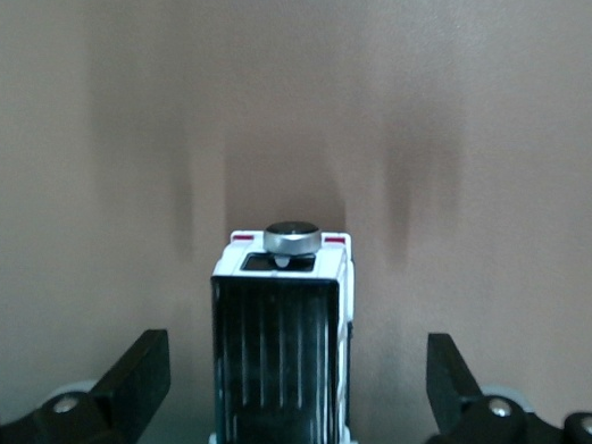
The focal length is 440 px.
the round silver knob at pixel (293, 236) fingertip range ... 0.042 metres.
